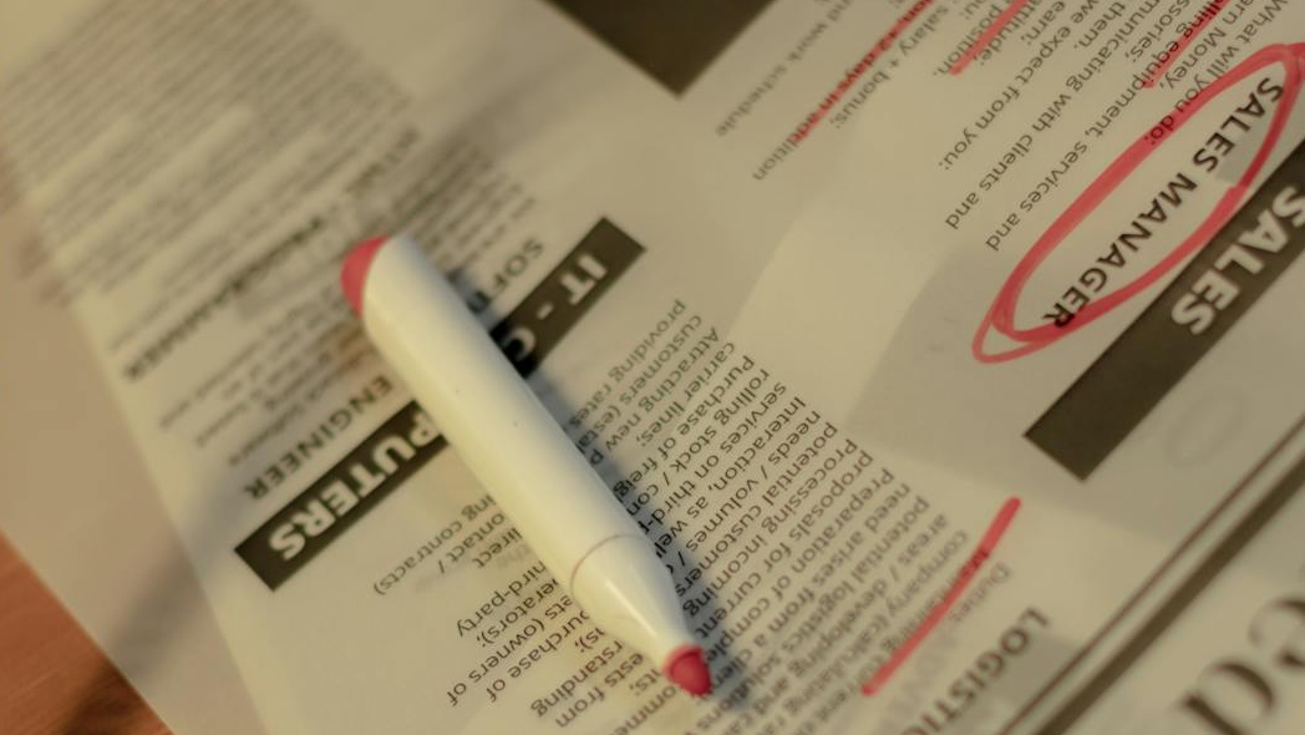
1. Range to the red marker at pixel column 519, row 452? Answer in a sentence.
The camera sees the red marker at pixel column 519, row 452 at a depth of 39.7 cm.
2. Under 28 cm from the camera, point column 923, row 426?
No
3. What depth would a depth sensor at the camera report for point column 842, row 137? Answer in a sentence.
Along the camera's viewing axis, point column 842, row 137 is 42.5 cm out.
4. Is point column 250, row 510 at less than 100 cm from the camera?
Yes
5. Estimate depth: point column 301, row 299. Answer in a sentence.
From the lens, point column 301, row 299 is about 44.9 cm away.
